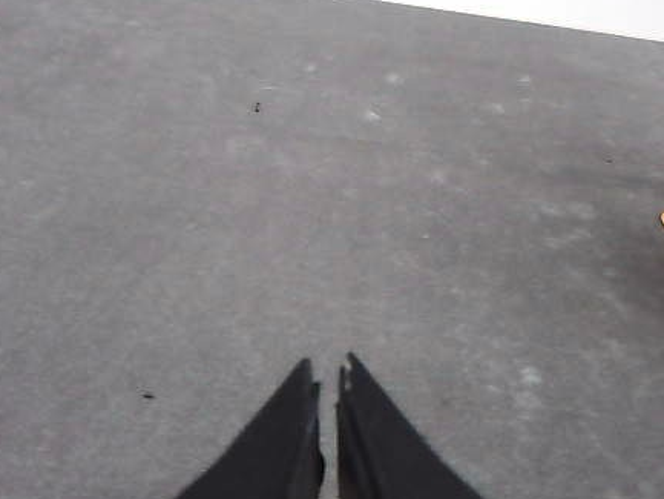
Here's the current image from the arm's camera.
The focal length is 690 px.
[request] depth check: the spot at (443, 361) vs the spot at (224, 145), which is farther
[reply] the spot at (224, 145)
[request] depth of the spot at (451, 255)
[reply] roughly 0.355 metres
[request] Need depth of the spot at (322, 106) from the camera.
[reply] roughly 0.476 metres
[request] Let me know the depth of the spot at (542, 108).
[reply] roughly 0.525 metres
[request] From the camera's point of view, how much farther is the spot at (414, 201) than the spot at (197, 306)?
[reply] roughly 0.092 metres
